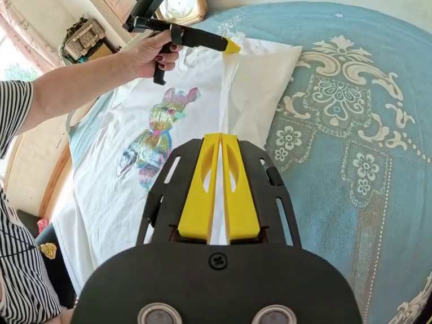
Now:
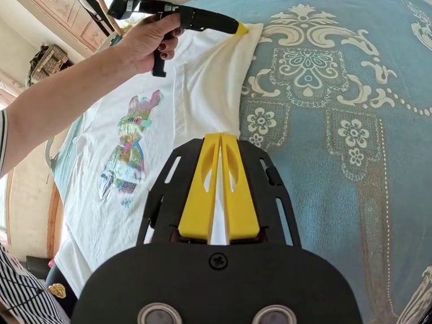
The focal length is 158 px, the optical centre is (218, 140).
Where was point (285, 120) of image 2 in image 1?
[309, 142]
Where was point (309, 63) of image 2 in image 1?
[340, 96]
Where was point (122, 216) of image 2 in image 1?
[137, 194]
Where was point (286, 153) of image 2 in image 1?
[305, 170]
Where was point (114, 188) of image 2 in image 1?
[135, 168]
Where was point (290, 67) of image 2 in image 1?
[323, 95]
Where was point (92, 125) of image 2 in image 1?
[122, 105]
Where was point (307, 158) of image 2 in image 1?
[321, 179]
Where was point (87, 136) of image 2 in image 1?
[114, 113]
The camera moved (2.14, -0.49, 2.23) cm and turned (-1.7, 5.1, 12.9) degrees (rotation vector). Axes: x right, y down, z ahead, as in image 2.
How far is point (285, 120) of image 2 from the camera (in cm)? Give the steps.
Match in image 1: (309, 142)
Lens distortion: too large to triangulate
Depth by eye ≈ 17.4 cm
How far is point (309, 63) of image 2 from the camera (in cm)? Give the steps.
Match in image 1: (340, 96)
Lens distortion: too large to triangulate
Depth by eye ≈ 18.6 cm
